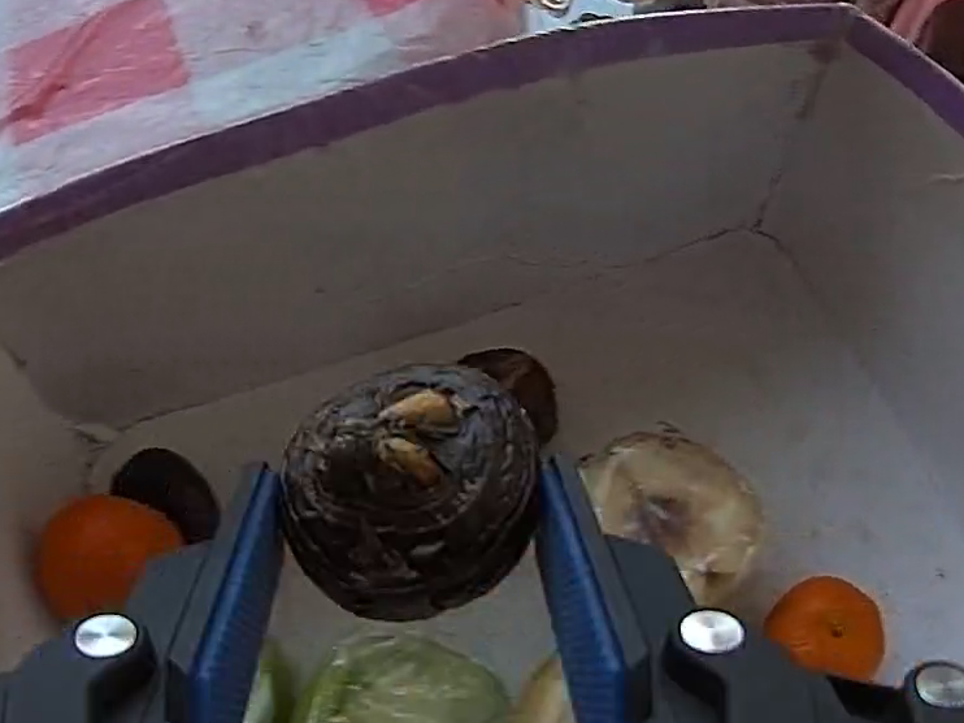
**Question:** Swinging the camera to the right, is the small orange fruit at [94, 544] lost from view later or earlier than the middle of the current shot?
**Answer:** Earlier.

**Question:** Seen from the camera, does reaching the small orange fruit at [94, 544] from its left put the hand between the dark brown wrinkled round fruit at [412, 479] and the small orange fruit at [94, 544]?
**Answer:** No.

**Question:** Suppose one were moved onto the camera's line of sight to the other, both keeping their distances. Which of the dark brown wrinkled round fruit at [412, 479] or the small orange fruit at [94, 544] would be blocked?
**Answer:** The small orange fruit.

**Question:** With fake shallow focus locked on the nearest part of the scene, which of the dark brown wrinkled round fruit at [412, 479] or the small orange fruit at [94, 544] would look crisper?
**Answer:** The dark brown wrinkled round fruit.

